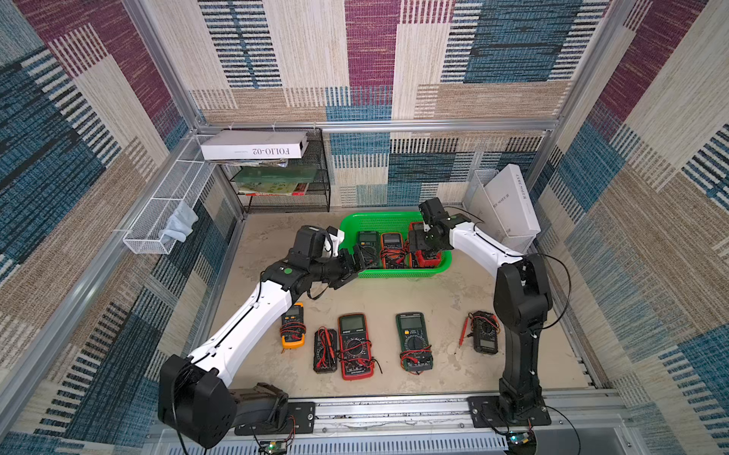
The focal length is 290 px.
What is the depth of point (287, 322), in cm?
87.1
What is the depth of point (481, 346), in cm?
83.0
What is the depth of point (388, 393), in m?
0.791
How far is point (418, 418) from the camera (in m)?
0.758
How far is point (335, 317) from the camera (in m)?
0.925
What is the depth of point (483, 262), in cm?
62.2
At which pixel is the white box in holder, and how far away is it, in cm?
(508, 194), 98.3 cm
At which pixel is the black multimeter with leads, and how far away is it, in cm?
(325, 340), 83.9 cm
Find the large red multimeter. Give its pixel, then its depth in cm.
(355, 345), 83.0 cm
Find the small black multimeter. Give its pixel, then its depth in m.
(478, 346), 0.833 m
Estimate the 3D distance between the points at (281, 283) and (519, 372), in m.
0.541
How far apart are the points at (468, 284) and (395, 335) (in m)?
0.318
